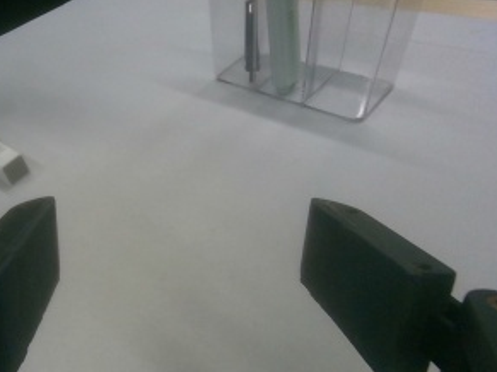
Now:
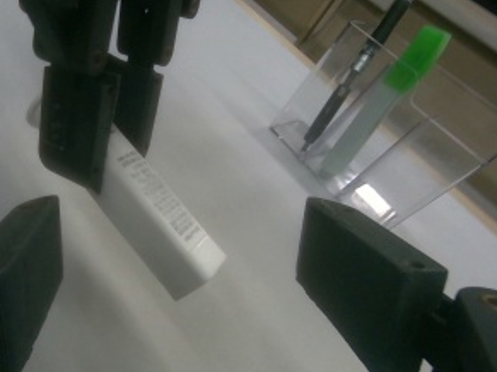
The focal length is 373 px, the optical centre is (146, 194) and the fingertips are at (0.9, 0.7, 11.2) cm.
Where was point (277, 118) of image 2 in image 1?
[217, 62]
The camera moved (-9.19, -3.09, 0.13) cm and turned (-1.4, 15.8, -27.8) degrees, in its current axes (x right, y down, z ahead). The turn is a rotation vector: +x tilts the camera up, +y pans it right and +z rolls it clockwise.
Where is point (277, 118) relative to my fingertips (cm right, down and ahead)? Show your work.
Same point in image 1: (217, 62)
Lens distortion: small
Without the rotation = (217, 62) rotated by (1.4, -15.8, 27.8) degrees = (171, 80)
Shift in x = 171 - 277 = -106 px
Pixels from centre = 171 - 146 = 25 px
Depth = (focal length * move right - pixels from centre * move ahead) / shift = (373 * (-9.19) - 25 * 0.13) / (-106) = (-3427.87 - 3.25) / (-106) = -3431.12 / (-106) = 32.4 cm
Right of the camera: about 11.5 cm
Down from the camera: about -6.7 cm
From the fingertips = (right, down, depth) - fingertips = (11.5, -6.7, 32.4) - (0.9, 0.7, 11.2) = (10.6, -7.4, 21.2) cm
Between the fingers? no
